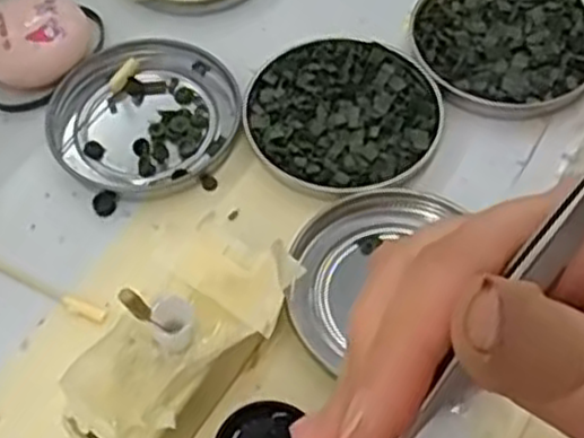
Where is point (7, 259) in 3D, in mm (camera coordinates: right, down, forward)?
(-109, 16, 321)

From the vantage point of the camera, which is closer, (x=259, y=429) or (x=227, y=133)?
(x=259, y=429)

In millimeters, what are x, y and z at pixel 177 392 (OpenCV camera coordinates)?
(-35, 53, 261)

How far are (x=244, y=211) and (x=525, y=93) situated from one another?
0.411ft

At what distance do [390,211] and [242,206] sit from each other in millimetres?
57

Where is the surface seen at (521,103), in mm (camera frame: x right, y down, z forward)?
(93, -47, 350)

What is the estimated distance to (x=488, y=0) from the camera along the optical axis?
379mm

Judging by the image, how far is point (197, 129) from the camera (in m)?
0.352

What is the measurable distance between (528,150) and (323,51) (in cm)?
9.3

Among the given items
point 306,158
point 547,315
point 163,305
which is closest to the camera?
point 547,315

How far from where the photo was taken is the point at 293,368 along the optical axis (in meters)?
0.296

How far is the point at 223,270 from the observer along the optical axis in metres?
0.281

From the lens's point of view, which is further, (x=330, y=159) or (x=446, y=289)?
(x=330, y=159)

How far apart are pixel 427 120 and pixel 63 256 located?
15.3cm

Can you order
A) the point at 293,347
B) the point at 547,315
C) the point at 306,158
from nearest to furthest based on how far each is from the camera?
the point at 547,315 < the point at 293,347 < the point at 306,158

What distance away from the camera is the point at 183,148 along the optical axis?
1.140ft

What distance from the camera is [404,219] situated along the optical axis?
1.062ft

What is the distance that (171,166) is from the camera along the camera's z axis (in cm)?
34.3

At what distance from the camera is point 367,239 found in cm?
32.4

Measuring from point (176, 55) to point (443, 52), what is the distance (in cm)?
11.5

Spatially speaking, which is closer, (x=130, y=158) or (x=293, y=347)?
(x=293, y=347)

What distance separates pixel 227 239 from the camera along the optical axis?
288 millimetres

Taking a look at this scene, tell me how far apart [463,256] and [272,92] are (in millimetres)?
187
